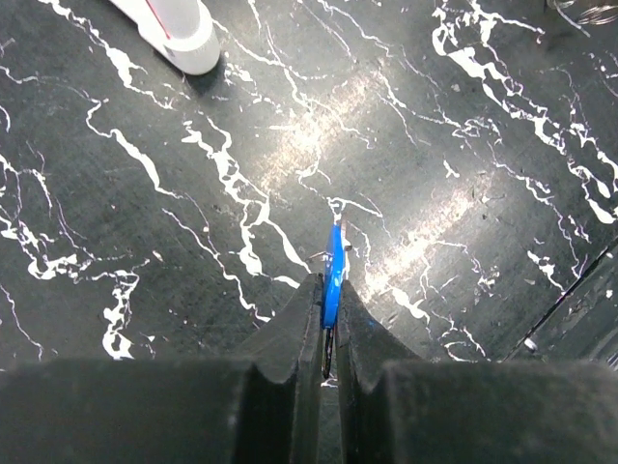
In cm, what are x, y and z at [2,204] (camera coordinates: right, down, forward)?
(-20.3, -1.8, 28.8)

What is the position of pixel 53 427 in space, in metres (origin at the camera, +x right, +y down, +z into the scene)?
(-0.019, 0.014, 0.032)

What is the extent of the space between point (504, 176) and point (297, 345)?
27.7 centimetres

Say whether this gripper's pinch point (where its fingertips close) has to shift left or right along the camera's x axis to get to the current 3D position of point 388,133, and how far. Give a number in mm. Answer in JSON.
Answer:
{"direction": "right", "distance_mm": 52}

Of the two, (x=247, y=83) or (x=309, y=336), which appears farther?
(x=247, y=83)

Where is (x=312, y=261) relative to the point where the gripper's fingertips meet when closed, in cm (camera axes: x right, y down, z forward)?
(-0.4, 0.2, 14.9)

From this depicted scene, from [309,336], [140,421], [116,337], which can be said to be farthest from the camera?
[116,337]

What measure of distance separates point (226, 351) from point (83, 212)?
0.444ft

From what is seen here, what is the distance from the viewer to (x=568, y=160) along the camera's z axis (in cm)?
31.1

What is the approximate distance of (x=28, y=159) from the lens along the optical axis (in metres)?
0.290

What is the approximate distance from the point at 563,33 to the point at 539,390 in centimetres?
37.7

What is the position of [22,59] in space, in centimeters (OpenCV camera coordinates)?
(-19.2, -11.6, 29.2)

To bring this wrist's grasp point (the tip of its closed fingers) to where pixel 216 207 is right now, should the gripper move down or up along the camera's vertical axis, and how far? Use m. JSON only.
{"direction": "up", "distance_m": 0.036}

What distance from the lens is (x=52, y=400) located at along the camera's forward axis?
0.033 metres

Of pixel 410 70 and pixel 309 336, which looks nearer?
pixel 309 336

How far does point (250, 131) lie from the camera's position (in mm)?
298

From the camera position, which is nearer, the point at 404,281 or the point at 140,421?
the point at 140,421

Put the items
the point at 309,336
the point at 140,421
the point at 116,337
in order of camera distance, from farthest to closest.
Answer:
the point at 116,337
the point at 309,336
the point at 140,421

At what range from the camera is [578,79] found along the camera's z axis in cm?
31.4

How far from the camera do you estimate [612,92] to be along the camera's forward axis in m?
0.315

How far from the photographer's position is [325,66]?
303 millimetres

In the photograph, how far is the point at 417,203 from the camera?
0.304 meters

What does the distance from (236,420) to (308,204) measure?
0.882ft

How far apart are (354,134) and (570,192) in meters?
0.174

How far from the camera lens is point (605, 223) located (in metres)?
0.311

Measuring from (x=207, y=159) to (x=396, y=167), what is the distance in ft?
0.443

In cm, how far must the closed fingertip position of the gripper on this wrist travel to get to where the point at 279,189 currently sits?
15.9
